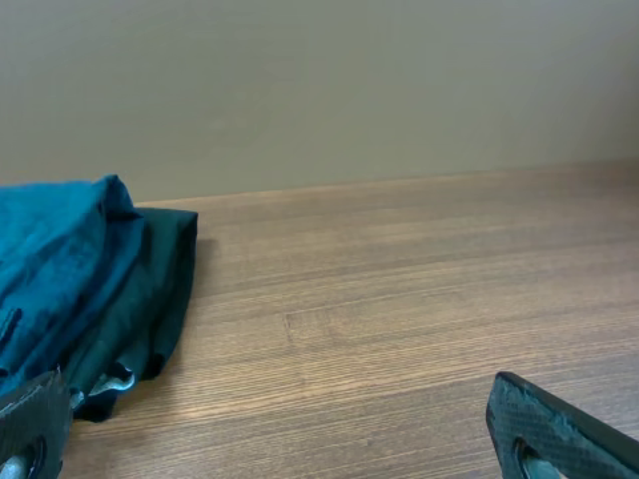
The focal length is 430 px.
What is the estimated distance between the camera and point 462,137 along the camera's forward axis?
0.667 metres

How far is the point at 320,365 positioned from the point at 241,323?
82mm

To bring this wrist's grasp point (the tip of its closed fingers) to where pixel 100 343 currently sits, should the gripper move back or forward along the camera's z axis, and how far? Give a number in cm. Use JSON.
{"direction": "forward", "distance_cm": 16.8}

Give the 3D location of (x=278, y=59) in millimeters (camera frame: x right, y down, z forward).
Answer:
(-52, -226, 539)

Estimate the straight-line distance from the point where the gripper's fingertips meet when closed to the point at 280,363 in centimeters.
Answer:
25.2

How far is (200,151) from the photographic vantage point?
1.879 feet

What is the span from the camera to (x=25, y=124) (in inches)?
19.59

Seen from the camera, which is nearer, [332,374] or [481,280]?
[332,374]

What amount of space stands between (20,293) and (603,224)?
623 millimetres

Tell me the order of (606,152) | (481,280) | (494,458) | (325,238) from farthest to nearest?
(606,152), (325,238), (481,280), (494,458)

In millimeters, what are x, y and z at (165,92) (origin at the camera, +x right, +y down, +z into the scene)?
(-192, -183, 523)

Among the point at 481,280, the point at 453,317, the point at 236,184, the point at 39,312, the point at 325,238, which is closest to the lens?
the point at 39,312

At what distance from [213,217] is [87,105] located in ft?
0.675

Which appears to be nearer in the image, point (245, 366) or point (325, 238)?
point (245, 366)

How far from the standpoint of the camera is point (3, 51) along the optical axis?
0.454 m

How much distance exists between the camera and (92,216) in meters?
0.312

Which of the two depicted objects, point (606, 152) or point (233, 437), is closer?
point (233, 437)

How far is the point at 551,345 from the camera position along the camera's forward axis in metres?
0.368

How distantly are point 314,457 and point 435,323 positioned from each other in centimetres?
16.8

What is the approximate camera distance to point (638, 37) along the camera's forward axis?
25.80 inches

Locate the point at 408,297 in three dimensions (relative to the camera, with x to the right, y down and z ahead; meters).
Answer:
(0.083, 0.055, 0.418)

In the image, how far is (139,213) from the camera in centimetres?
38.7

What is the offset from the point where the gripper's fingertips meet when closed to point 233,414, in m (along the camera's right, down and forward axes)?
(-0.051, 0.087, 0.200)

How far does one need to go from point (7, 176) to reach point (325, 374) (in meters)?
0.487

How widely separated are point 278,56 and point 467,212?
1.029ft

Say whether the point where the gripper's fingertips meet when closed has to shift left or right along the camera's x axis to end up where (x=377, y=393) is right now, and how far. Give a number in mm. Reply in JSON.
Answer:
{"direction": "right", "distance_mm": 50}

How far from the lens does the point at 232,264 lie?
45.8cm
